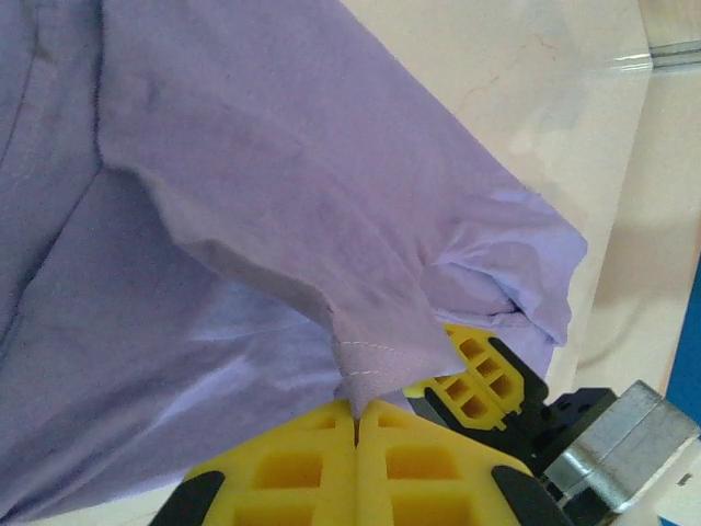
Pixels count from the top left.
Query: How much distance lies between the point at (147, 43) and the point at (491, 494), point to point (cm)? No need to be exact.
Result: About 19 cm
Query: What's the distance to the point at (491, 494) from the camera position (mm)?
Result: About 57 mm
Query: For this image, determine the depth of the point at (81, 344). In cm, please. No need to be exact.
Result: About 17 cm
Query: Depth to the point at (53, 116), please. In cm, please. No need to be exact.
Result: About 15 cm
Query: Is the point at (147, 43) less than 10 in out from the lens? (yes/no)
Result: Yes
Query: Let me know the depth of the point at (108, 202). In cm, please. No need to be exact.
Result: About 17 cm
